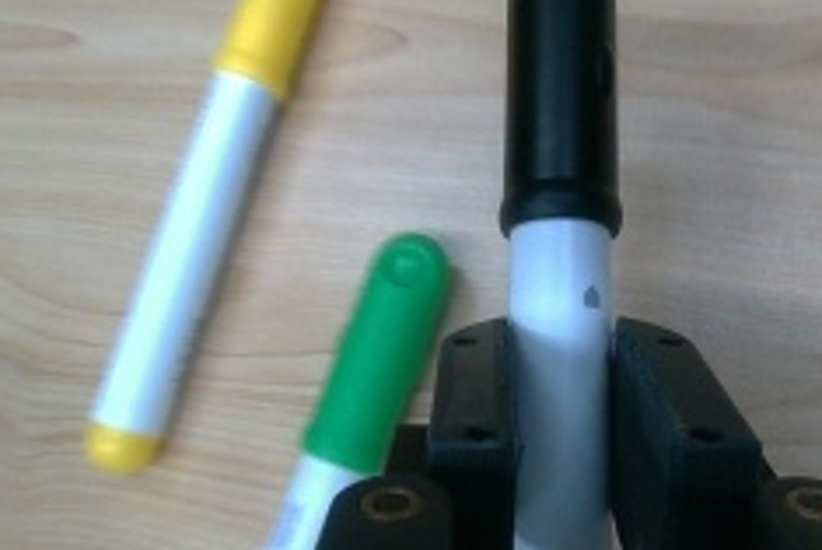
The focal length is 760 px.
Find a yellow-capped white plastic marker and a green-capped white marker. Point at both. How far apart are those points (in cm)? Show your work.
Yellow-capped white plastic marker: at (257, 64), depth: about 16.7 cm
Green-capped white marker: at (386, 345), depth: about 14.7 cm
Gap in the image plane: about 7.0 cm
Depth gap = 16.7 - 14.7 = 2.0 cm
Straight-line distance = sqrt(gap in the image plane^2 + depth gap^2) = sqrt(7.0^2 + 2.0^2) = 7.3 cm
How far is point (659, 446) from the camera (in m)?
0.079
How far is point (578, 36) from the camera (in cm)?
10.1
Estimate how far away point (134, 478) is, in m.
0.170
